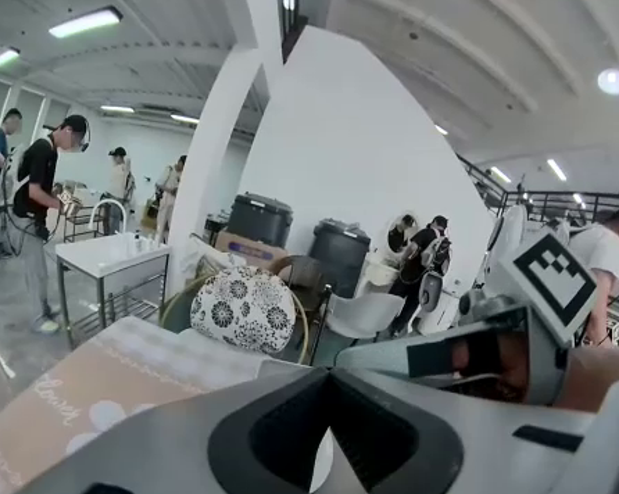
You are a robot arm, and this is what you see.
Checking the point at (232, 292) against the point at (306, 164), the farther from the camera turns out to be the point at (306, 164).
As far as I can tell, the point at (264, 236) is 1.90 m from the camera.
The direct distance between the point at (232, 292) and the point at (149, 186) works out to 5.53 m.
The distance separating the point at (138, 206) and the point at (314, 120) is roughly 4.56 m.
